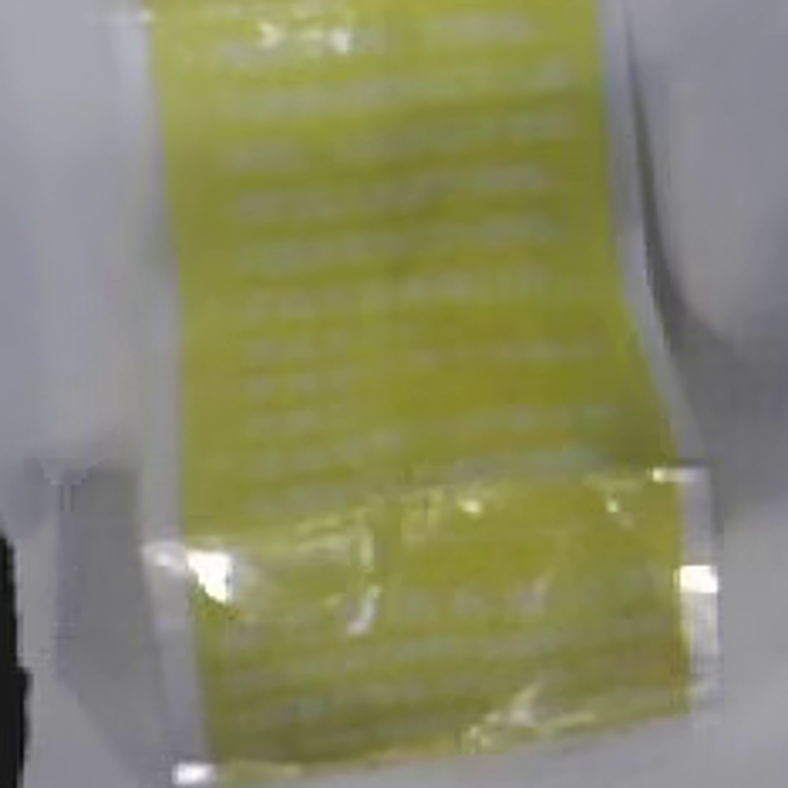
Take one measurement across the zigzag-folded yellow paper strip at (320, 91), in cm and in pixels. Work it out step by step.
Actual size: about 3.3 cm
Endpoints: (160, 109), (602, 60)
Apparent size = sqrt((602 - 160)^2 + (109 - 60)^2) = 445 px
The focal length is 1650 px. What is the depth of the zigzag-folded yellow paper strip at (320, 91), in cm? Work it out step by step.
Distance from the camera = focal length * actual size / apparent size = 1650 * 3.3 / 445 = 12.2 cm
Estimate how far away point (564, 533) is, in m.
0.112
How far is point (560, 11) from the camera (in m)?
0.122
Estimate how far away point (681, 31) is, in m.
0.126
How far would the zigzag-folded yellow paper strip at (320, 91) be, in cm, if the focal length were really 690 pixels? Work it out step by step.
Distance from the camera = focal length * actual size / apparent size = 690 * 3.3 / 445 = 5.1 cm
